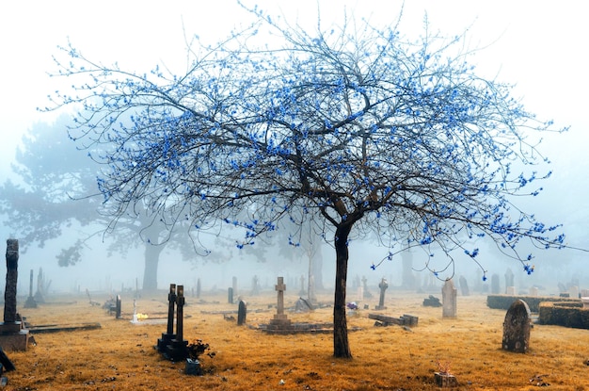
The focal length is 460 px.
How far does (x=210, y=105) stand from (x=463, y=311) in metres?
19.5

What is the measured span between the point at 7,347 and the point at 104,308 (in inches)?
616

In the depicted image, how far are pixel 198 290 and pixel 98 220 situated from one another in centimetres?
1480

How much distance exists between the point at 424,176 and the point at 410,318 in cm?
1020

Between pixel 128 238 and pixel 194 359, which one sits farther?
pixel 128 238

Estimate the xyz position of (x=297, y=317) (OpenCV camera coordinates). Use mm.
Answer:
(154, 5689, 21406)

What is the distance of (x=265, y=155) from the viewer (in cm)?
904

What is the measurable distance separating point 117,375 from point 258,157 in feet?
17.4

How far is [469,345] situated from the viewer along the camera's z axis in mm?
12914

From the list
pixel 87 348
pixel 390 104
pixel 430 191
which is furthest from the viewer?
pixel 87 348

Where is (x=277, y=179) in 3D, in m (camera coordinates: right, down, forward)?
(-0.38, -0.35, 9.85)

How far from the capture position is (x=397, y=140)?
9.52 metres

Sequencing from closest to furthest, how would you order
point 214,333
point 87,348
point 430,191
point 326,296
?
point 430,191
point 87,348
point 214,333
point 326,296

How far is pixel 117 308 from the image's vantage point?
21125 mm

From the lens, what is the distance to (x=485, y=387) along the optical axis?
842 cm

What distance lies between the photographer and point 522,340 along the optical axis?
38.4ft

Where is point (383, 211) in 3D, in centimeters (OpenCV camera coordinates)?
(200, 36, 1030)

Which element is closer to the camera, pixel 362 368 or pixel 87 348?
pixel 362 368

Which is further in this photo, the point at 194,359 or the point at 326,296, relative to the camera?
the point at 326,296

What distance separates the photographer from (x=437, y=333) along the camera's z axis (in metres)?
15.5

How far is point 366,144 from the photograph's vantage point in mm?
10836

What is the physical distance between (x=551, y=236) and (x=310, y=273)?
141 ft

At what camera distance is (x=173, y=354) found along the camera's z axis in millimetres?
10828
